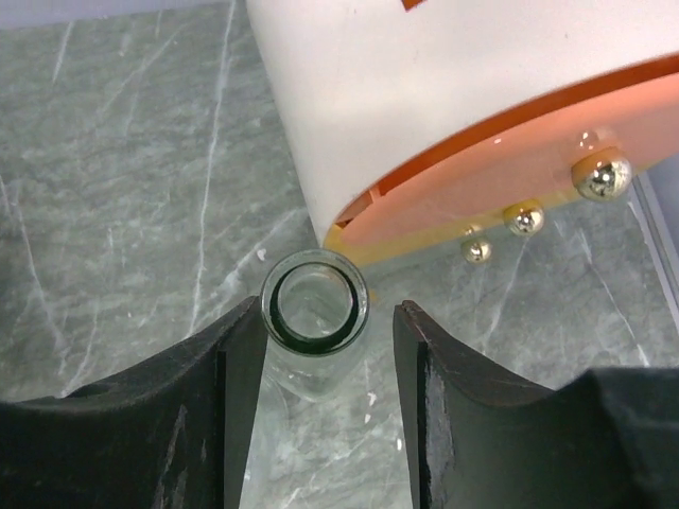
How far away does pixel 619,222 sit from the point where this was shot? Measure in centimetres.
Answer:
41.0 centimetres.
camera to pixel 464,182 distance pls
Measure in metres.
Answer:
0.176 metres.
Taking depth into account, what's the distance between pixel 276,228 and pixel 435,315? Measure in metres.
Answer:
0.153 metres.
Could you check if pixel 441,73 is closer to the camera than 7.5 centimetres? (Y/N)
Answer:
N.
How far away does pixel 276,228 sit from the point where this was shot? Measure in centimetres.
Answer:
39.3 centimetres.
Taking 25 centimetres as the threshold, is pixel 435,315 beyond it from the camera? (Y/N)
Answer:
Y.
